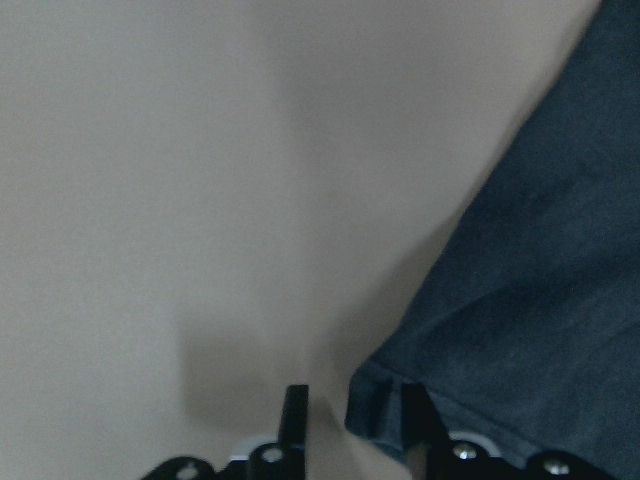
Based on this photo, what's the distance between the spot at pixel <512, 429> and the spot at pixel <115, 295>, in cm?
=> 15 cm
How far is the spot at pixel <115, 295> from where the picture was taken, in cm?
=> 16 cm
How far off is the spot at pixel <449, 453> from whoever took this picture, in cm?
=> 11 cm
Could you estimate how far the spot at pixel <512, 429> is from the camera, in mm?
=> 169 mm
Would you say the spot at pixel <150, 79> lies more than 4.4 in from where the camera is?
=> yes
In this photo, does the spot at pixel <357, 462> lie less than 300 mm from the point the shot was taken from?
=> yes
